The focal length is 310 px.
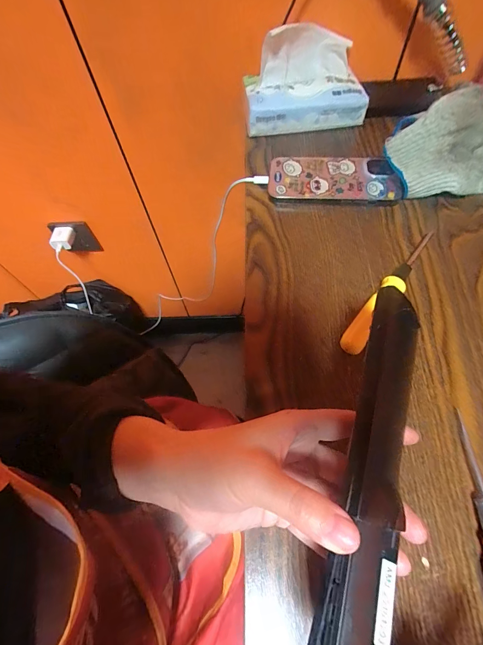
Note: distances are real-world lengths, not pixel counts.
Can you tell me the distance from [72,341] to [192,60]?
1.445ft

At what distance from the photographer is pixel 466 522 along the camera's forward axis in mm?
198

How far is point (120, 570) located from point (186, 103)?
63.4 centimetres

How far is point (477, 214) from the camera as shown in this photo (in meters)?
0.315

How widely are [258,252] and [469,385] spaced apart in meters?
0.212

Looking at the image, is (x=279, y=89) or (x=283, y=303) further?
(x=279, y=89)

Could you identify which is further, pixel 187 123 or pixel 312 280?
pixel 187 123

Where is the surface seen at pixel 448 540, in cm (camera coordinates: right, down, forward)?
(13.2, 13.8, 19.4)

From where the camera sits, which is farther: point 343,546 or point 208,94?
point 208,94

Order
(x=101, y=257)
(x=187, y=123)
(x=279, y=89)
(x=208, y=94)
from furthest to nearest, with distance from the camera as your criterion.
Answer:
(x=101, y=257)
(x=187, y=123)
(x=208, y=94)
(x=279, y=89)

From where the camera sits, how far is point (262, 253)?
308 mm

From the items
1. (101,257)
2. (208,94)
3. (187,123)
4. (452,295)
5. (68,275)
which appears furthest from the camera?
(101,257)

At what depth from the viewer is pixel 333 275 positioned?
29.6 cm

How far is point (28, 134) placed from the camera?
20.15 inches

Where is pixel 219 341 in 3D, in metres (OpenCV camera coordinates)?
(-0.075, 0.066, 1.062)

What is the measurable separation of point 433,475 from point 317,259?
20.0 cm

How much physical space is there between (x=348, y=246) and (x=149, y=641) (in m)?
0.410

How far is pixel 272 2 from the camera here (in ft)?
1.292

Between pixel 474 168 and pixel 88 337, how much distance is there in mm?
566

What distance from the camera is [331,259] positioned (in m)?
0.305

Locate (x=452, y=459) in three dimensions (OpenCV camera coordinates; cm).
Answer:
(14.8, 9.7, 21.5)

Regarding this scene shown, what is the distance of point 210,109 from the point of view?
0.553 metres

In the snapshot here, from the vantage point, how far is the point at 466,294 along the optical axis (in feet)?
0.900
